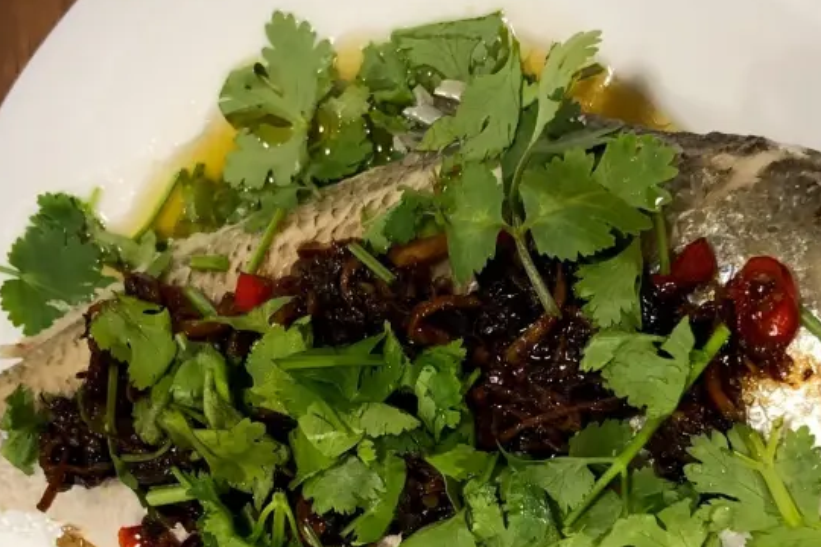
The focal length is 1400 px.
Input: From this photo, how wide is the red chilli slice @ (765,304) in cm?
Output: Around 1.4 cm.
Input: What size is the red chilli slice @ (765,304) along its longest edge in cm?
Output: Around 2.1 cm.
